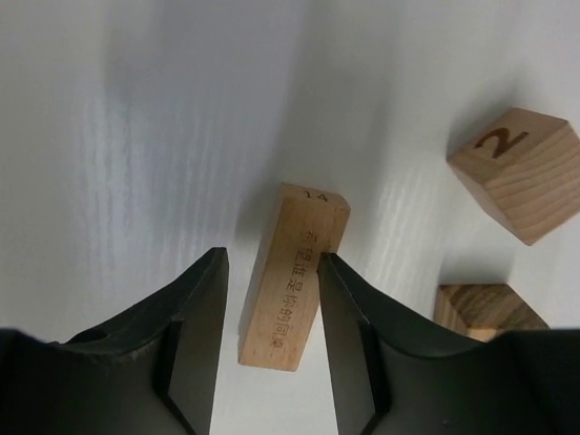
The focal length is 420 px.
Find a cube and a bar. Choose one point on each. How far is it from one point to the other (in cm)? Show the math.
Cube: at (527, 188), depth ≈ 12.5 cm
Bar: at (294, 283), depth ≈ 15.0 cm
Difference across the image ≈ 7.8 cm
Depth difference = 15.0 - 12.5 = 2.5 cm
Straight-line distance = √(difference across the image² + depth difference²) = √(7.8² + 2.5²) = 8.2 cm
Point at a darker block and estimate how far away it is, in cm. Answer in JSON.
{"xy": [485, 311], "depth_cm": 15.1}
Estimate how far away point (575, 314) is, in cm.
17.5
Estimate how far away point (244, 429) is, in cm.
19.6
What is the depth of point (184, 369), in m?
0.079
